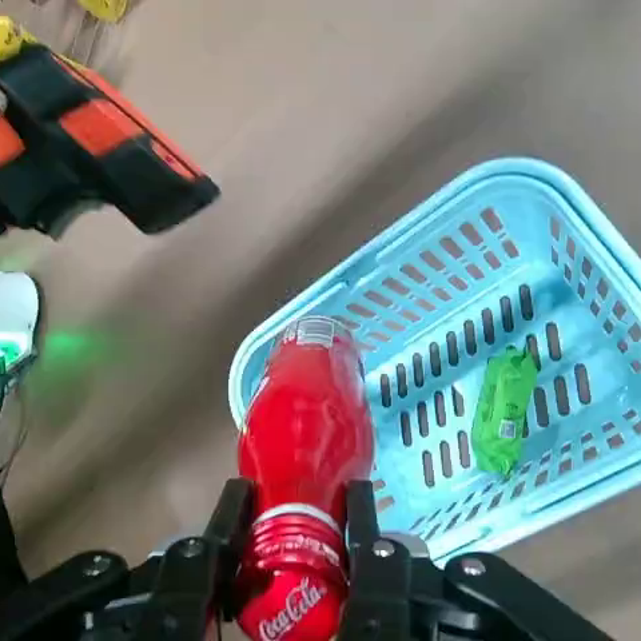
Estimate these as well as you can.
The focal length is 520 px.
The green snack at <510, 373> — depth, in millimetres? approximately 467 mm
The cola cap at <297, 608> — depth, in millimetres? approximately 111 mm
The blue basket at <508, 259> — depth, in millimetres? approximately 501 mm
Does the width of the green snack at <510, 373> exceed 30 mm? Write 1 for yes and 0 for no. 1
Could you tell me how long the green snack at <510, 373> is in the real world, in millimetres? approximately 116 mm
